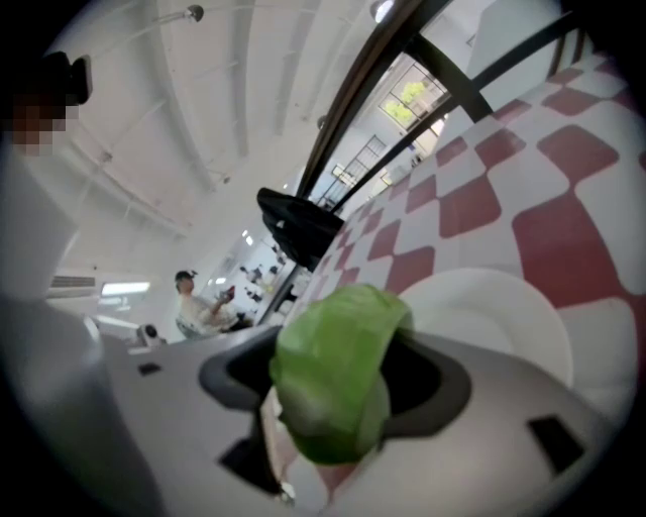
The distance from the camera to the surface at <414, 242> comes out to 0.18 m.
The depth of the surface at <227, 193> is 3.55 m.
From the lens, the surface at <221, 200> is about 3.52 m away.
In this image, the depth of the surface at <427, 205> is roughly 0.19 m.
